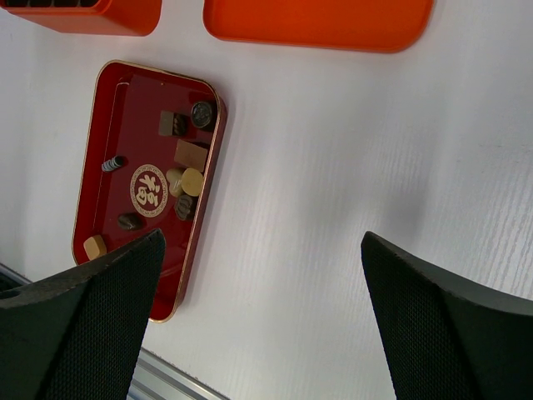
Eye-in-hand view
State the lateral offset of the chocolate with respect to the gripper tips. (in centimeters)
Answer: 7.2 centimetres to the left.
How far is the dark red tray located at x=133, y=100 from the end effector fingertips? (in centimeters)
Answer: About 26.8 centimetres from the dark red tray.
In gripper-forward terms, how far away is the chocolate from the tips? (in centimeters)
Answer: 12.0 centimetres along the approach axis.
